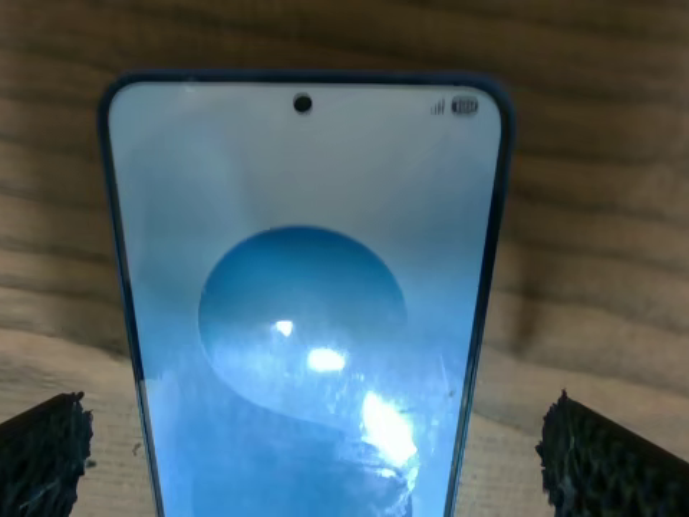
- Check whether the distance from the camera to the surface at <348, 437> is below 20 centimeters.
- Yes.
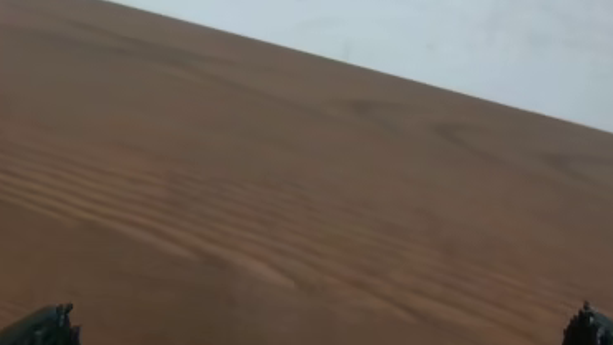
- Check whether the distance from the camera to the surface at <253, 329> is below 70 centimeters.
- Yes.
